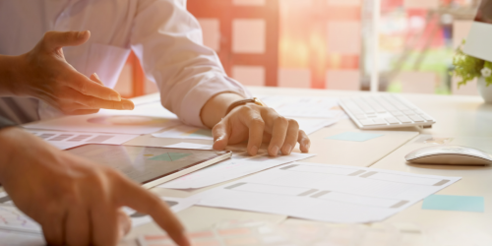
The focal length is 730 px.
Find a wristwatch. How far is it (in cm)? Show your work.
Position in the image: (244, 102)
Opposite edges: (227, 107), (262, 101)
Apparent size = sqrt((262 - 227)^2 + (107 - 101)^2) = 36 px
Real size ≈ 5.5 cm
Depth = focal length * real size / apparent size = 730 * 5.5 / 36 = 111.5 cm
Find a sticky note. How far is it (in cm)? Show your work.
Position in the image: (454, 203)
Opposite edges: (423, 203), (483, 204)
Apparent size = sqrt((483 - 423)^2 + (204 - 203)^2) = 60 px
Real size ≈ 6.4 cm
Depth = focal length * real size / apparent size = 730 * 6.4 / 60 = 77.9 cm
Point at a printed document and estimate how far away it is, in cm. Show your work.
Position in the image: (327, 192)
Opposite edges: (203, 196), (459, 178)
Apparent size = sqrt((459 - 203)^2 + (196 - 178)^2) = 257 px
Real size ≈ 28.1 cm
Depth = focal length * real size / apparent size = 730 * 28.1 / 257 = 79.8 cm
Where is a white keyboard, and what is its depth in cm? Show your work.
Position in the image: (384, 112)
Opposite edges: (339, 104), (435, 121)
Apparent size = sqrt((435 - 339)^2 + (121 - 104)^2) = 97 px
Real size ≈ 17.5 cm
Depth = focal length * real size / apparent size = 730 * 17.5 / 97 = 131.7 cm
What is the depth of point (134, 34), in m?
1.451
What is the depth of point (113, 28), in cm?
143.4
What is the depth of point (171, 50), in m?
1.381
